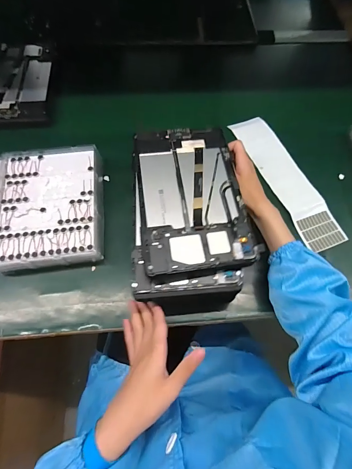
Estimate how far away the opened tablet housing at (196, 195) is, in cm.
43.4
